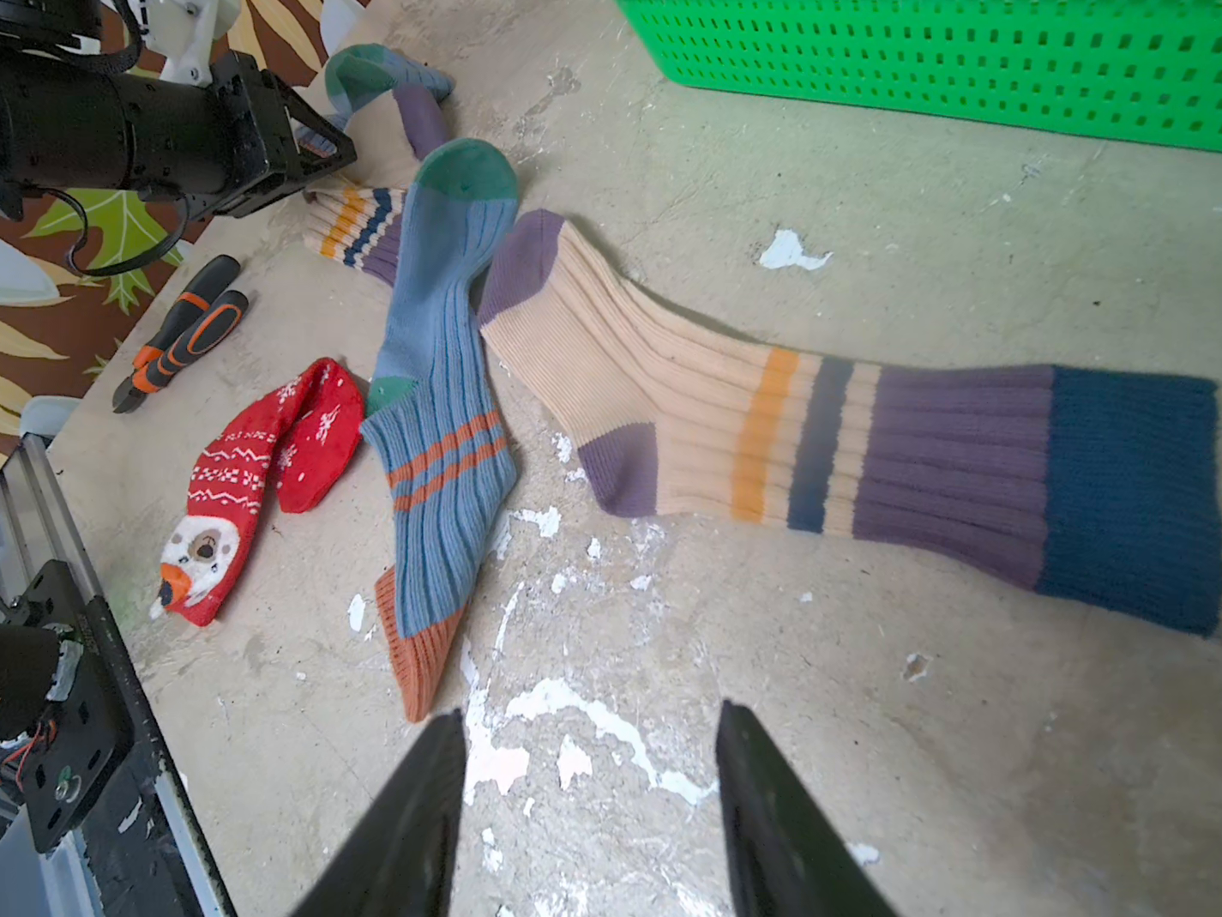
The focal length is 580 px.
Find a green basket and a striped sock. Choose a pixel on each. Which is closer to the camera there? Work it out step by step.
Green basket: pixel (1214, 27), depth ≈ 16.3 cm
Striped sock: pixel (436, 434), depth ≈ 30.5 cm
Depths: 16.3 < 30.5
Closer to the camera: green basket
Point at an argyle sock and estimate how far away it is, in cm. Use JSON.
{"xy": [1043, 470], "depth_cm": 18.8}
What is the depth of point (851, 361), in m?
0.230
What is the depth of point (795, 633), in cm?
20.8
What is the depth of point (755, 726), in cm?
8.7
